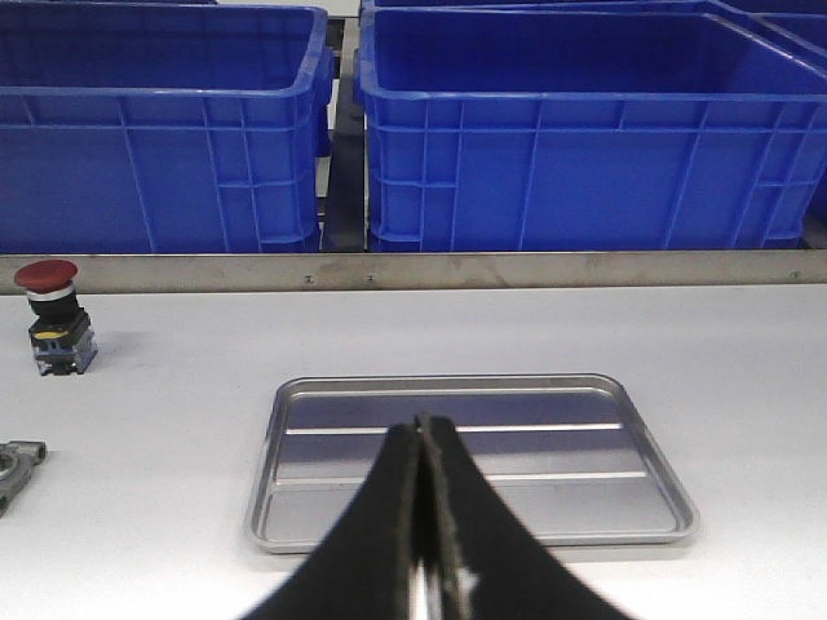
Along the line the hand is pointing, how far ahead of the fingertips does the tray at column 543, row 496 lie, in inches? Roughly is fine. Digits only.

8

quick check: the tray at column 543, row 496 left or right of the tool tip

right

Quick one: in the hand's frame, is the tray at column 543, row 496 up or down from the tool line, and how far, in inches? Roughly is fine. Digits only. Positive means down.

6

